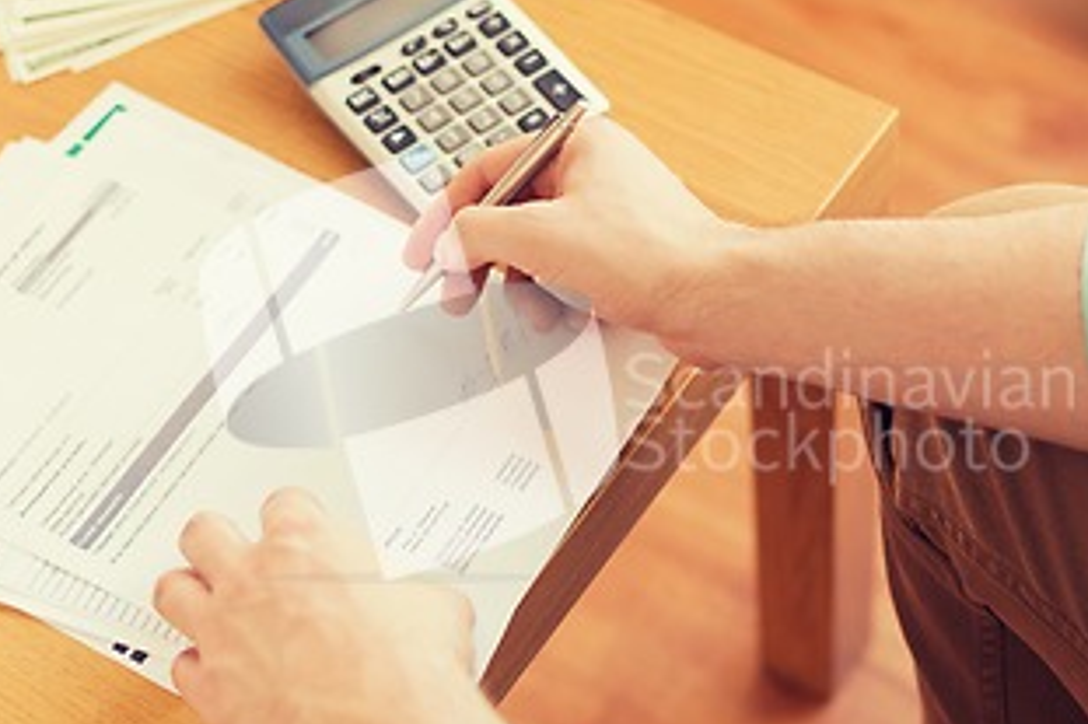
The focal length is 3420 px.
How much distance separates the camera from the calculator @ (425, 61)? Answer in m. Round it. 1.3 meters.
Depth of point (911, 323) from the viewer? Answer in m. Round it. 1.2 meters.
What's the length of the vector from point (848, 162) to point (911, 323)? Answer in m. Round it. 0.1 meters.
